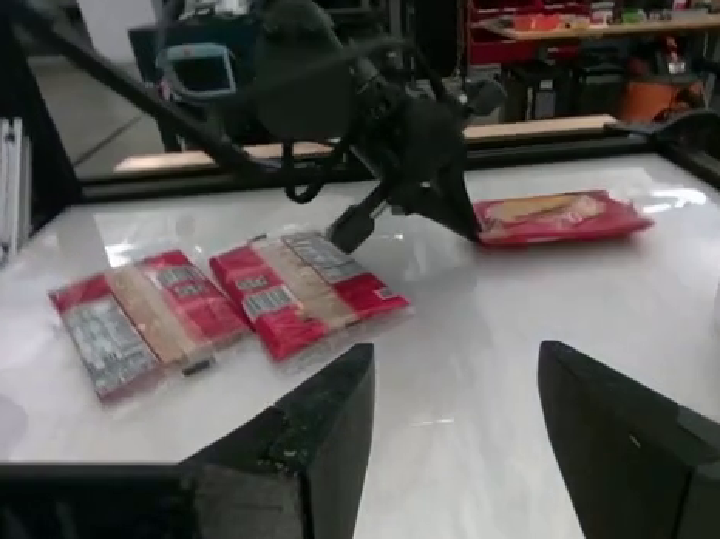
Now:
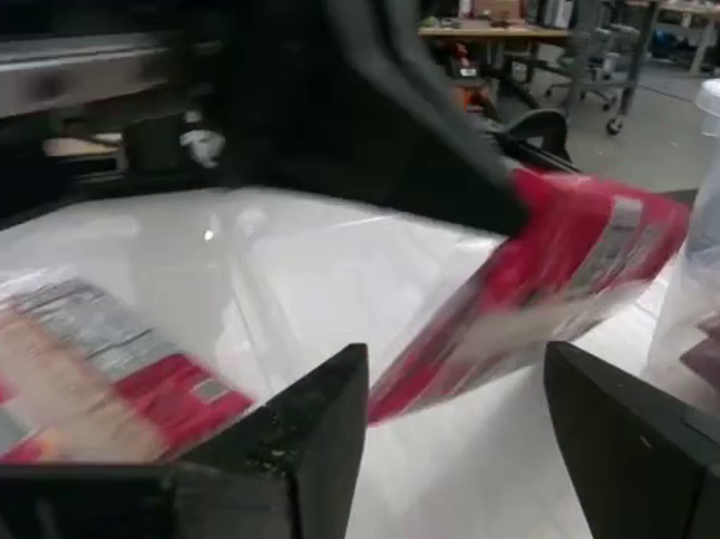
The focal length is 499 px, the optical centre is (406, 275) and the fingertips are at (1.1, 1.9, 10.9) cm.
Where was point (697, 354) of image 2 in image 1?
out of view
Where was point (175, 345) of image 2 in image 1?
[366, 268]
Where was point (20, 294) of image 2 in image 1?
[285, 235]
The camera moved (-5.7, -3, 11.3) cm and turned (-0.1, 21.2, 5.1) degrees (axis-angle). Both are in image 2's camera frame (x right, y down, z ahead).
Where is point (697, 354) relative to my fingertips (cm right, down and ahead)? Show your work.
Same point in image 1: out of view, so can't triangulate
Estimated depth ≈ 24.3 cm
Right of the camera = (x − centre x) × depth ÷ focal length = (697 − 406) × 24.3 ÷ 499 = 14.2 cm
Down from the camera = (y − centre y) × depth ÷ focal length = (354 − 275) × 24.3 ÷ 499 = 3.8 cm
Offset = (right, down, depth) − fingertips = (14.2, 3.8, 24.3) − (1.1, 1.9, 10.9) = (13.1, 1.9, 13.4) cm
Would closing now pinch that exact spot? no
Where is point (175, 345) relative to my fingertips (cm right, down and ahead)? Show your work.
Same point in image 1: (366, 268)
Lens distortion: small
Corrected for the turn = (366, 268) rotated by (0.1, -21.2, -5.1) degrees = (165, 279)
Parallax in y = 279 − 345 = -66 px
Pixels from centre = 279 − 275 = 4 px
Depth = (focal length × move down − pixels from centre × move ahead) ÷ parallax = (499 × (-3) − 4 × 11.3) ÷ (-66) = (-1497 − 45.2) ÷ (-66) = -1542.2 ÷ (-66) = 23.4 cm
Right of the camera = (x − centre x) × depth ÷ focal length = (175 − 406) × 23.4 ÷ 499 = -10.8 cm
Down from the camera = (y − centre y) × depth ÷ focal length = (345 − 275) × 23.4 ÷ 499 = 3.3 cm
Offset = (right, down, depth) − fingertips = (-10.8, 3.3, 23.4) − (1.1, 1.9, 10.9) = (-11.9, 1.4, 12.5) cm
Would closing now pinch that exact spot? no
